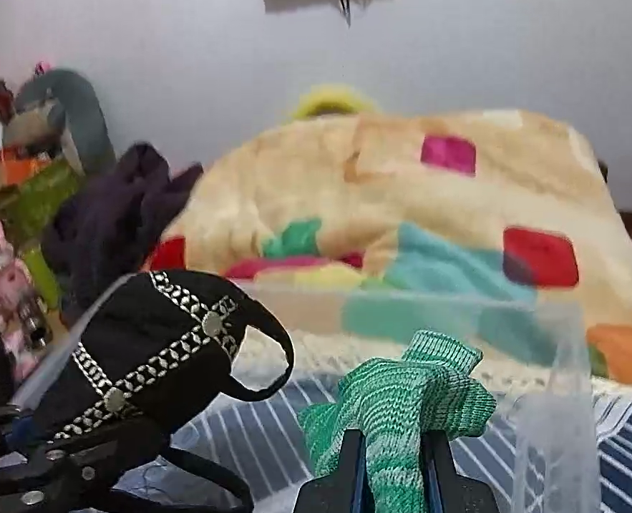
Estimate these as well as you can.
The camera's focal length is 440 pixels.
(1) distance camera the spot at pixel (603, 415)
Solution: 181 millimetres.
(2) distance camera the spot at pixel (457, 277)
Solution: 393 millimetres.
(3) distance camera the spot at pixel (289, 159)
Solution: 706 millimetres.
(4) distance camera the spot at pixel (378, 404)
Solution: 111 millimetres.
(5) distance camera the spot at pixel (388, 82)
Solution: 1354 millimetres.
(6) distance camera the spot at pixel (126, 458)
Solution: 135 millimetres.
